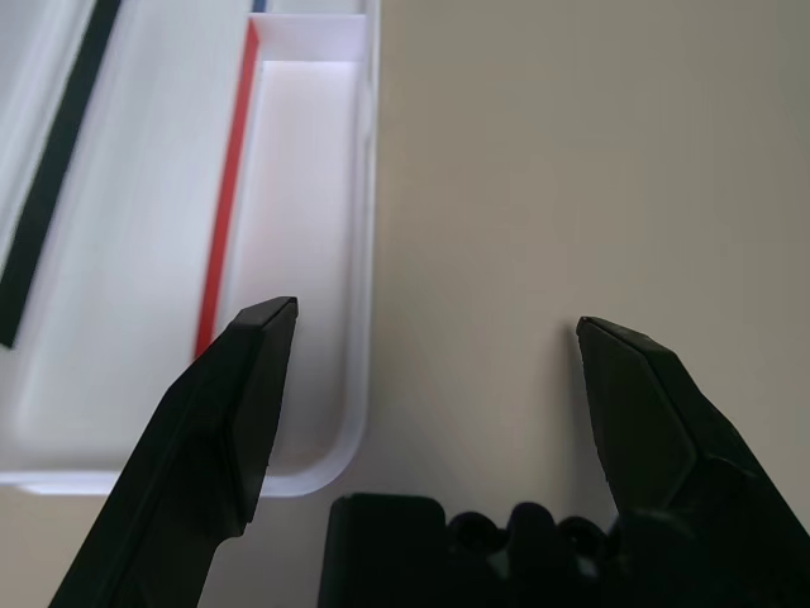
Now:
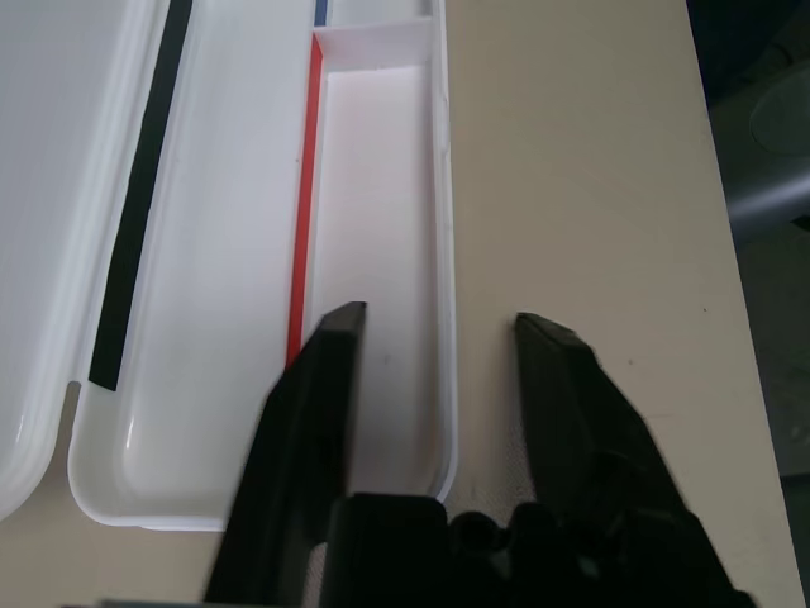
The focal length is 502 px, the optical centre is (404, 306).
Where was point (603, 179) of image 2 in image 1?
[757, 372]
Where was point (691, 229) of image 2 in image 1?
out of view
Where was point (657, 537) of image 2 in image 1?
on the gripper
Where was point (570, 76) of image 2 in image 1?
[758, 245]
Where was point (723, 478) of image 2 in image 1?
out of view
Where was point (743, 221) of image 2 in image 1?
out of view
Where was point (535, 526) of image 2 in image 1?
on the gripper
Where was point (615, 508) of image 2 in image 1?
on the gripper
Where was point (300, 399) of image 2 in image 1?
on the gripper
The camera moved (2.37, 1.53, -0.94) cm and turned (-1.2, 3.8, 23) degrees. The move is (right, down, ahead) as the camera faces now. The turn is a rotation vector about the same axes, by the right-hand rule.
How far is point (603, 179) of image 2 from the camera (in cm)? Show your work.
Same point in image 1: (757, 372)
Lens distortion: small
Corrected for the turn = (757, 372) rotated by (1.2, -3.8, -23) degrees = (706, 228)
Parallax in x = 706 - 603 = 103 px
Pixels from centre = 706 - 404 = 302 px
Depth = (focal length × move right - pixels from centre × move ahead) / parallax = (502 × 2.37 - 302 × (-0.94)) / 103 = (1189.74 - (-283.88)) / 103 = 1473.62 / 103 = 14.3 cm
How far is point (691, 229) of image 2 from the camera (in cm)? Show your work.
Same point in image 1: out of view, so can't triangulate
Depth by eye ≈ 13.2 cm
